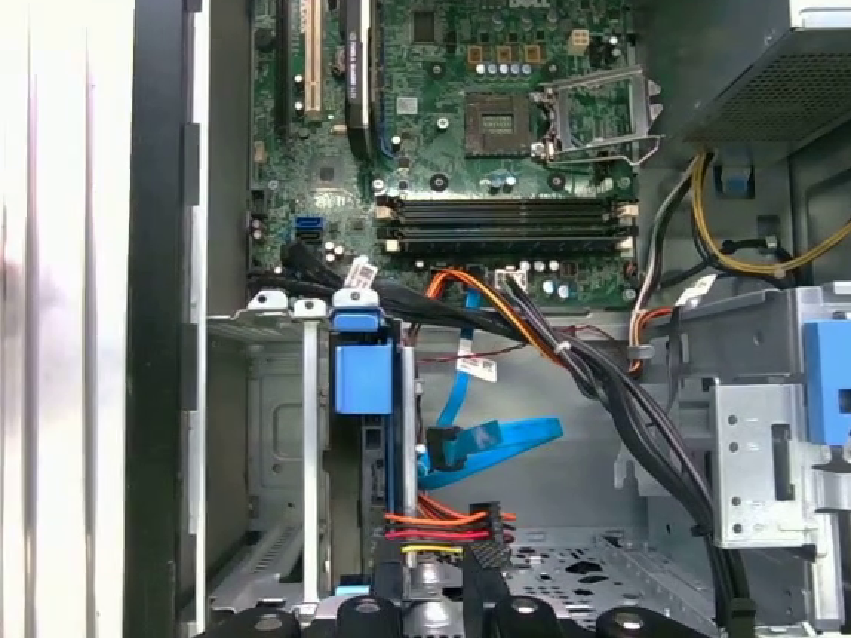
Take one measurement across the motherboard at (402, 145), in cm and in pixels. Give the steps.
Real size ≈ 24.7 cm
Edge pixels: (252, 145), (653, 145)
Size in the image = 653 - 252 = 401 px
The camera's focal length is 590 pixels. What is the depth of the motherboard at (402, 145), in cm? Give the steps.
Distance from the camera = focal length * real size / size in the image = 590 * 24.7 / 401 = 36.3 cm
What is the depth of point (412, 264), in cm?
36.7
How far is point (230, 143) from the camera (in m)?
0.32
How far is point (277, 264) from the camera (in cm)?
36.8
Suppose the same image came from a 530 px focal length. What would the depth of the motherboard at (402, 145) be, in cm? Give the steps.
Distance from the camera = focal length * real size / size in the image = 530 * 24.7 / 401 = 32.6 cm
